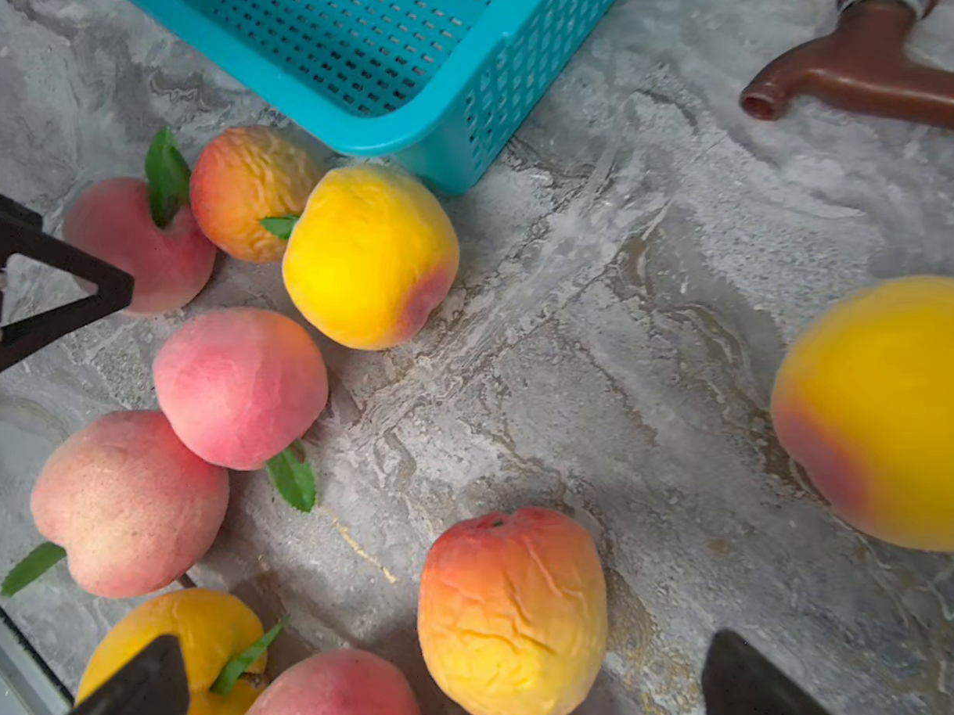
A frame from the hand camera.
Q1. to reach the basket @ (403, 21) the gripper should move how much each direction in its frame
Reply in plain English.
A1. 3.3 cm to the left, 12.1 cm up and 32.4 cm forward from the fingertips.

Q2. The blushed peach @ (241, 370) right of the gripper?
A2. No

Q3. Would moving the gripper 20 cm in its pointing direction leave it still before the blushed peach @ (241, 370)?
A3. No

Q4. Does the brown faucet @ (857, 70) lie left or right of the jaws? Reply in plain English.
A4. Right!

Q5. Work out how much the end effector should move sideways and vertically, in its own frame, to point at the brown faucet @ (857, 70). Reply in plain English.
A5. Aligning the claw with the brown faucet @ (857, 70) in the end effector's frame takes 17.0 cm to the right and 9.3 cm up.

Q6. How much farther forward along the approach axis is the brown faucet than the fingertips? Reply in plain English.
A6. Approx. 18.9 cm.

